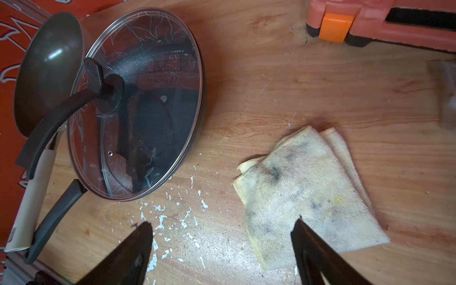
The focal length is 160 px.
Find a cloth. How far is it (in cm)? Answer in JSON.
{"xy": [303, 197], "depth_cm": 21.9}
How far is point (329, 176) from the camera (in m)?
0.211
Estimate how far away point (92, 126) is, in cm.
28.5
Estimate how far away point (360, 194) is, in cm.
20.7
